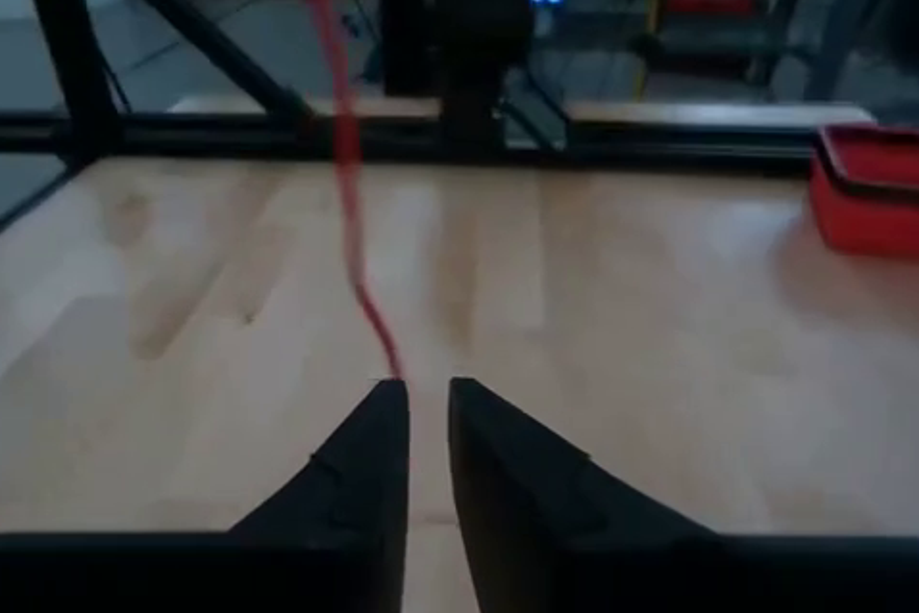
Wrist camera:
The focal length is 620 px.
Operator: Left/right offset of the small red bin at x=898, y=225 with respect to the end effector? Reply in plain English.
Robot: The arm's lateral step to align the jaws with the small red bin at x=898, y=225 is 31.6 cm to the right.
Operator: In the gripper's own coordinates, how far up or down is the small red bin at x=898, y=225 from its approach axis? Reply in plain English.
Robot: For the arm to point straight at the small red bin at x=898, y=225, its up/down shift in gripper coordinates is 3.6 cm down.
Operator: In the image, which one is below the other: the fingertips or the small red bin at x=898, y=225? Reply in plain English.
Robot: In the image, the fingertips are below the small red bin at x=898, y=225.
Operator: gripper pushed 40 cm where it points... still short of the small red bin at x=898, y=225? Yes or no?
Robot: no
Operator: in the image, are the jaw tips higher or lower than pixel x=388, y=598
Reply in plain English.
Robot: The jaw tips are higher in the image.
